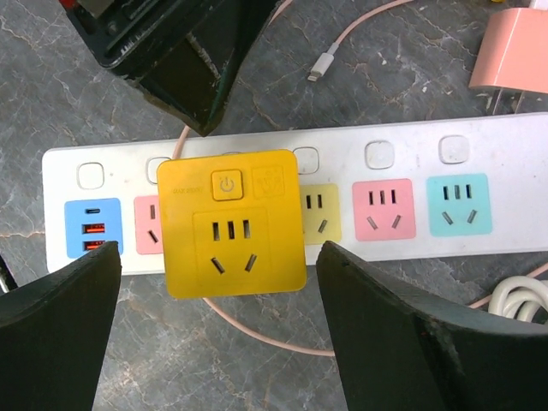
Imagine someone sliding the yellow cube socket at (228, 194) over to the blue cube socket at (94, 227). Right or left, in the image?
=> left
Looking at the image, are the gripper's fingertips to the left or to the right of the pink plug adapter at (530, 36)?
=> left
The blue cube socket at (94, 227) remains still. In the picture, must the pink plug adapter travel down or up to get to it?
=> down
